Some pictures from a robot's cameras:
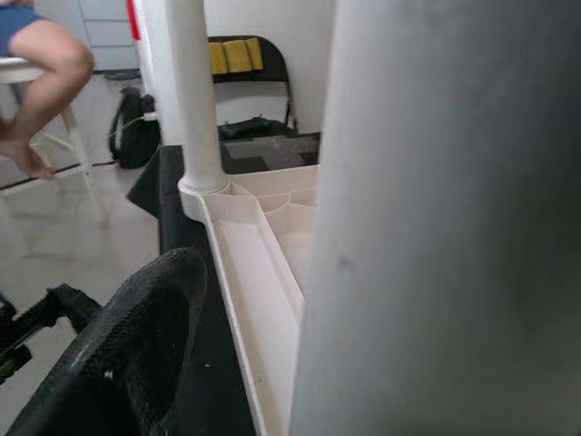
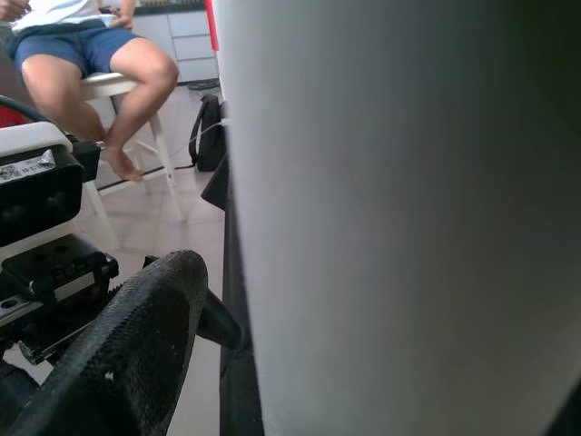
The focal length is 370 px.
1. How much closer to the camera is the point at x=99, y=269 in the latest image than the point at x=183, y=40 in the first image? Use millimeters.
165 millimetres
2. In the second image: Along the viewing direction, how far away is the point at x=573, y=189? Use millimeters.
90 millimetres
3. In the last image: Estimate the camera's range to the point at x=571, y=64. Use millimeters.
82 millimetres
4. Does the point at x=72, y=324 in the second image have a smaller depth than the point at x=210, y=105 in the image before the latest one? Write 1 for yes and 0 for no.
1
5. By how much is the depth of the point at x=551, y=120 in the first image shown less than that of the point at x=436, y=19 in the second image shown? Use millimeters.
24 millimetres
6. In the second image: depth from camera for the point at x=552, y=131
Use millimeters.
87 millimetres
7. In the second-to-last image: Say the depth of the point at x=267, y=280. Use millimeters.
305 millimetres
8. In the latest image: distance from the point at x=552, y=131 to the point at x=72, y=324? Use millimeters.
213 millimetres
